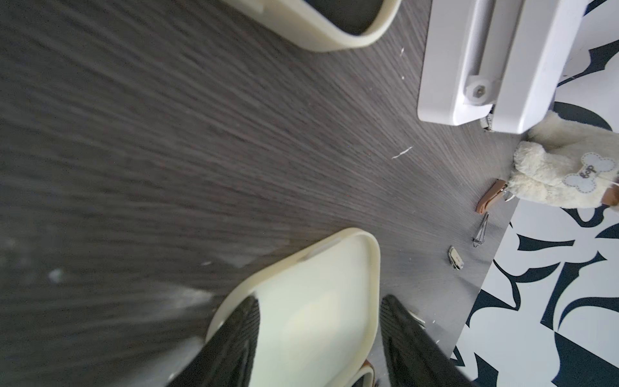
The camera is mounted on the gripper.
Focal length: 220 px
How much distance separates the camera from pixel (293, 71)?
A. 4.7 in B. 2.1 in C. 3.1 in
C. 3.1 in
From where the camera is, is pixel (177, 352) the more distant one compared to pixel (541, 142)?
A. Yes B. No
B. No
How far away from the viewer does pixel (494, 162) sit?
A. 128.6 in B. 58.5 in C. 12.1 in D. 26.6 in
C. 12.1 in
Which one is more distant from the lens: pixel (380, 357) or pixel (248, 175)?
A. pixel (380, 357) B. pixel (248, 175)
A. pixel (380, 357)
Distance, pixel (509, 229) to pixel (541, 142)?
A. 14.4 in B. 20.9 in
A. 14.4 in
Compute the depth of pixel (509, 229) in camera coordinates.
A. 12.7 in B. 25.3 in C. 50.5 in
B. 25.3 in
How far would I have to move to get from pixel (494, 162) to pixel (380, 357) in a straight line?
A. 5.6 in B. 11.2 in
B. 11.2 in
